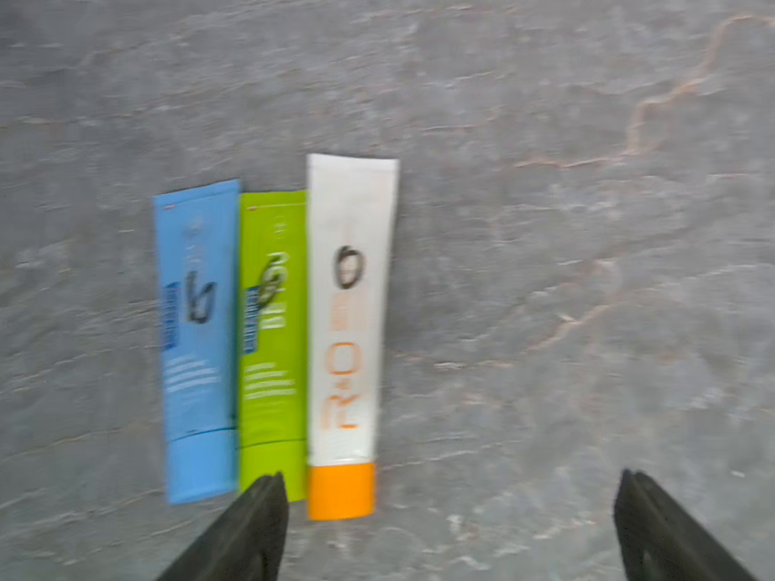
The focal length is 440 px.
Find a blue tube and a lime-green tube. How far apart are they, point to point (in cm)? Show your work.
Blue tube: pixel (198, 216), depth ≈ 24.1 cm
Lime-green tube: pixel (272, 213), depth ≈ 24.6 cm
Difference in the image plane ≈ 3.9 cm
Depth difference = 24.6 − 24.1 = 0.5 cm
Straight-line distance = √(difference in the image plane² + depth difference²) = √(3.9² + 0.5²) = 3.9 cm
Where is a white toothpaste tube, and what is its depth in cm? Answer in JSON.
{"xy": [351, 205], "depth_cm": 24.2}
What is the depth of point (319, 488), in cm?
18.3
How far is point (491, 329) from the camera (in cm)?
23.8
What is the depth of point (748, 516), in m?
0.213
